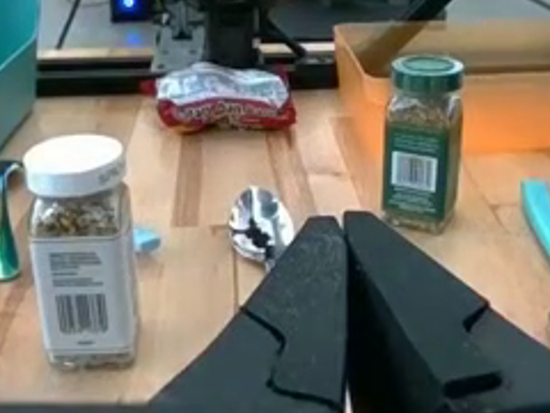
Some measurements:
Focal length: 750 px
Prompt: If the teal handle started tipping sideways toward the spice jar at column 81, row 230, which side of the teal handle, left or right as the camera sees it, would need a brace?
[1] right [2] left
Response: [2]

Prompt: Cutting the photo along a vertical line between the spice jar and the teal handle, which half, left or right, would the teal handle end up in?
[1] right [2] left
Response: [1]

